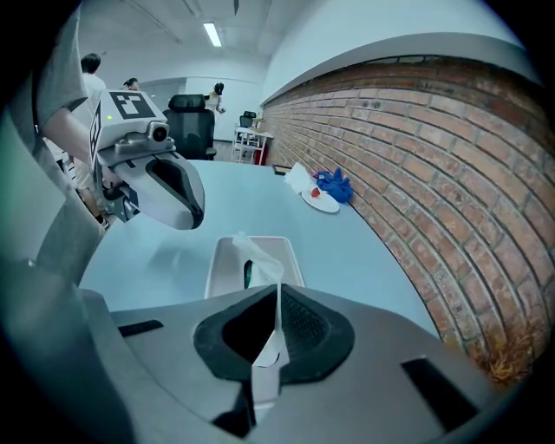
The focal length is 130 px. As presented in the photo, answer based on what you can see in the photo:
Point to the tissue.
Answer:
(260, 258)

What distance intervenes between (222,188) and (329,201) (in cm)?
39.6

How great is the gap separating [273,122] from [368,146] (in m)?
2.105

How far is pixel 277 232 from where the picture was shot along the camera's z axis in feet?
1.024

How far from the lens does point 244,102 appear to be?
9.780 feet

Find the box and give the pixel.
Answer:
(227, 269)

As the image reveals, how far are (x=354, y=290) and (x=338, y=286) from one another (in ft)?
0.133

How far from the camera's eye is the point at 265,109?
2787 mm

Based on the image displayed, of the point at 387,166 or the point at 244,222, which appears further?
the point at 387,166

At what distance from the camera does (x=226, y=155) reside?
9.822ft

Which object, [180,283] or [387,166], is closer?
[180,283]

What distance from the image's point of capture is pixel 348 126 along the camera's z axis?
53.0cm

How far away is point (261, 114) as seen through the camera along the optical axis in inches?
128.75

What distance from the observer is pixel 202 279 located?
0.188 metres

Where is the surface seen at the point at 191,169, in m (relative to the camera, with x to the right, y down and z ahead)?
(-0.113, -0.066, 0.143)

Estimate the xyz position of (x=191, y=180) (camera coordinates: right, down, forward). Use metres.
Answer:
(-0.103, -0.047, 0.132)

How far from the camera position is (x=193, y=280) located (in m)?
0.182

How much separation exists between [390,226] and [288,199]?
36.9 centimetres

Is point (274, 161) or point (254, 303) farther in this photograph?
point (274, 161)
